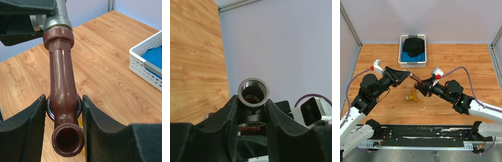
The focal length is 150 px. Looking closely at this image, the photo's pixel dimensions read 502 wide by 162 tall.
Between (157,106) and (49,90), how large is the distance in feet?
1.091

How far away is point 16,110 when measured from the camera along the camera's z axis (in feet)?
1.485

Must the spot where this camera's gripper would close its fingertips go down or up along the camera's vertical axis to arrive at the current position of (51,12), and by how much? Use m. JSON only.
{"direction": "up", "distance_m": 0.076}

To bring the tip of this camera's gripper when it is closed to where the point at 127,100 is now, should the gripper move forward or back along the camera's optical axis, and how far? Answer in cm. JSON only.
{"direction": "forward", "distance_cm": 29.3}

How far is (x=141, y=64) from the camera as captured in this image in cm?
45.1

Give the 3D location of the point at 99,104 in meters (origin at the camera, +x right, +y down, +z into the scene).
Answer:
(0.055, 0.071, 0.442)

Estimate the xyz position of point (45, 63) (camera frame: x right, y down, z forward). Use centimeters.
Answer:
(-14.6, -7.2, 58.4)

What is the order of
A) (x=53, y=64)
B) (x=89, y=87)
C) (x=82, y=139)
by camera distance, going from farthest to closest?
(x=89, y=87) → (x=53, y=64) → (x=82, y=139)

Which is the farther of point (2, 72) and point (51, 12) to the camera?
point (2, 72)

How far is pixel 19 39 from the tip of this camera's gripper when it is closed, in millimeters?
84

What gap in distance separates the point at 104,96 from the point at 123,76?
0.105m

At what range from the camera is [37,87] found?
19.89 inches

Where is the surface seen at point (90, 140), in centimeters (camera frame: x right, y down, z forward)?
(0.5, 3.2, 8.0)

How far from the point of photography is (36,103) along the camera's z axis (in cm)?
11.3

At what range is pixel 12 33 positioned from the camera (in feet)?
0.487

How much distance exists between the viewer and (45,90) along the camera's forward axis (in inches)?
19.39

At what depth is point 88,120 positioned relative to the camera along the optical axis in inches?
3.55

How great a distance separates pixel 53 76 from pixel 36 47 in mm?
601

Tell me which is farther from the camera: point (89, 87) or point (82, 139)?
point (89, 87)

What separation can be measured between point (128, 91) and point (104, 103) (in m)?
0.087

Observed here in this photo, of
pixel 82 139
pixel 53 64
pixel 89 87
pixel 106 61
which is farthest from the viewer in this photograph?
pixel 106 61

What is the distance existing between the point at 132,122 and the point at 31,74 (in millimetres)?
388

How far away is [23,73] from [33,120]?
51.3cm

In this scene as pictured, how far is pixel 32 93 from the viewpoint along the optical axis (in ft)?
1.610

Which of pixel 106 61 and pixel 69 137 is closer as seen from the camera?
pixel 69 137

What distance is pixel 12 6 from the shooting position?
0.115 meters

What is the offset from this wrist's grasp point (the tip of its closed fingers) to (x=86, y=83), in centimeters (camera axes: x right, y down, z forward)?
(3.3, -1.1, 35.0)
